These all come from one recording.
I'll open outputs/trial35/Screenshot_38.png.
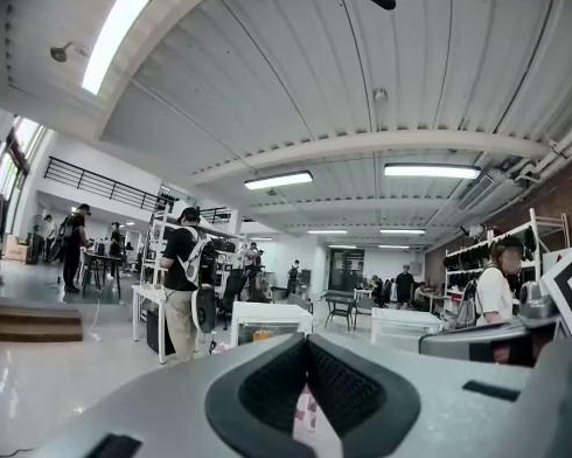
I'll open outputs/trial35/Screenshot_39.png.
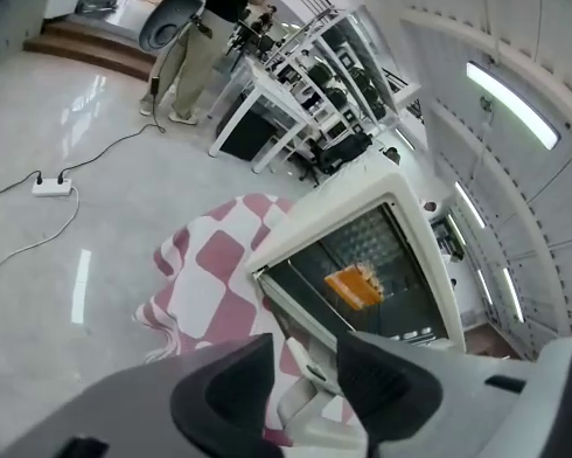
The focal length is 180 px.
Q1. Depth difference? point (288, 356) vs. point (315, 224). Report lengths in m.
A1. 0.07

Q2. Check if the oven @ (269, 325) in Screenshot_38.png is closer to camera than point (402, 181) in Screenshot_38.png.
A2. Yes.

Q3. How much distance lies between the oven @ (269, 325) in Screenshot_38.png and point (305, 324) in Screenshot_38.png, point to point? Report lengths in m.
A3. 0.20

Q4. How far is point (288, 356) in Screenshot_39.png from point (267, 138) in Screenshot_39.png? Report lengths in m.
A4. 1.83

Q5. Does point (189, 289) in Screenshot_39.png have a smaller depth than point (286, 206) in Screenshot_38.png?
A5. Yes.

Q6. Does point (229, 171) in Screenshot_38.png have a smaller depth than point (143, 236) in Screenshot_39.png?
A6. No.

